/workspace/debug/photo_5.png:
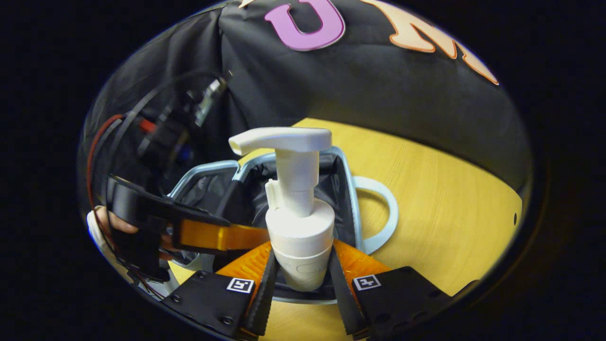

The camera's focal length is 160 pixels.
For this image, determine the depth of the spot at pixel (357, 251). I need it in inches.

4.1 in

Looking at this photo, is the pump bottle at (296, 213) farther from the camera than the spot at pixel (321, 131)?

yes

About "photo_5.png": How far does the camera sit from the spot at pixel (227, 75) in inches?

22.3 in

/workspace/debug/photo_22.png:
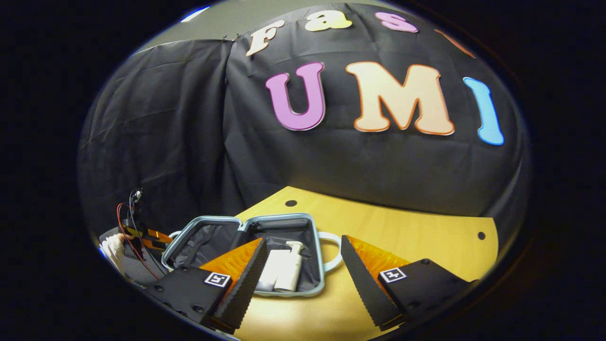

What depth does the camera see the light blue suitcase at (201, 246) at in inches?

14.1 in

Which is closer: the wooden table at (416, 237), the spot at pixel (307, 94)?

the wooden table at (416, 237)

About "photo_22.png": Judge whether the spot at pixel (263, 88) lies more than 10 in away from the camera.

yes

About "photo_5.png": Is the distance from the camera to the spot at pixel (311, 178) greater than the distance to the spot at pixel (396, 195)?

no

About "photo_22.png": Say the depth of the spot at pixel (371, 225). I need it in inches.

18.5 in

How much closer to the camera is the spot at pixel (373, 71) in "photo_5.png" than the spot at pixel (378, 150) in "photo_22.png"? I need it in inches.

7.5 in

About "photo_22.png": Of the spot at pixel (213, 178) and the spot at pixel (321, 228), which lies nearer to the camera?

the spot at pixel (321, 228)

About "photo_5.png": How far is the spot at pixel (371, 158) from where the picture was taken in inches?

15.1 in

